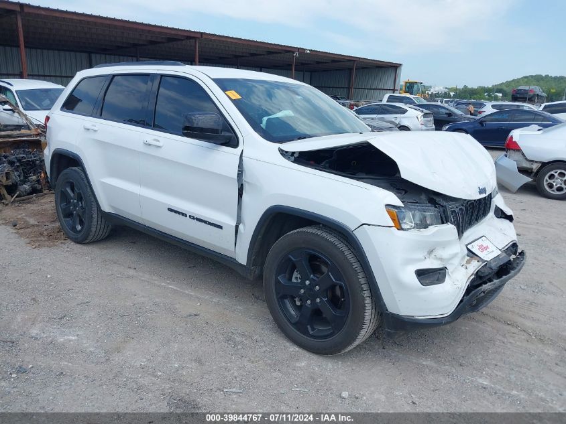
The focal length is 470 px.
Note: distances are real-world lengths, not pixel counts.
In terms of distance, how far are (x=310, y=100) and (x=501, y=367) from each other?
2.69 m

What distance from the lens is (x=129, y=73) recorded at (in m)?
4.57

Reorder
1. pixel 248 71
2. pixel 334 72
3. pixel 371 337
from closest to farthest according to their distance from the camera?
pixel 371 337 → pixel 248 71 → pixel 334 72

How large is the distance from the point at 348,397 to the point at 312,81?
40.6m

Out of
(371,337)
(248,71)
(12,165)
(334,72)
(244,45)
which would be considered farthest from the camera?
(334,72)

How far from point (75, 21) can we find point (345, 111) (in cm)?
1595

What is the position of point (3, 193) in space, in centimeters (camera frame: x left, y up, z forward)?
(412, 28, 686)

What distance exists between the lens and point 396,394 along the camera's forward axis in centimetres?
289

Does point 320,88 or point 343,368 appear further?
point 320,88

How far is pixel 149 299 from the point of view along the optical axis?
406 centimetres

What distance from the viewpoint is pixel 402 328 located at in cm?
285

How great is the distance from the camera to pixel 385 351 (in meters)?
3.39

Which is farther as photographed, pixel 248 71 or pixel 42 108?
pixel 42 108

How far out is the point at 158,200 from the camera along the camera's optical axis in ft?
13.3

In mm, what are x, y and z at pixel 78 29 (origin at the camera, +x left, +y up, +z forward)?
(8617, 7702, 19634)

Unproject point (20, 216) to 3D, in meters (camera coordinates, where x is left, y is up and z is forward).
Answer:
(3.59, -0.06, 6.38)

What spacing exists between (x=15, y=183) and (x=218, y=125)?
503 centimetres

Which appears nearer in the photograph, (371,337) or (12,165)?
(371,337)

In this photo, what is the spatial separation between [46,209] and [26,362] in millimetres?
4132

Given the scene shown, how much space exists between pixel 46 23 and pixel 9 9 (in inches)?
182

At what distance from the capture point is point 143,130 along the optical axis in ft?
13.7

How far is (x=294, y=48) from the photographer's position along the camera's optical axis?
24.2m

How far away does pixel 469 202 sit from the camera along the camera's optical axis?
10.7ft
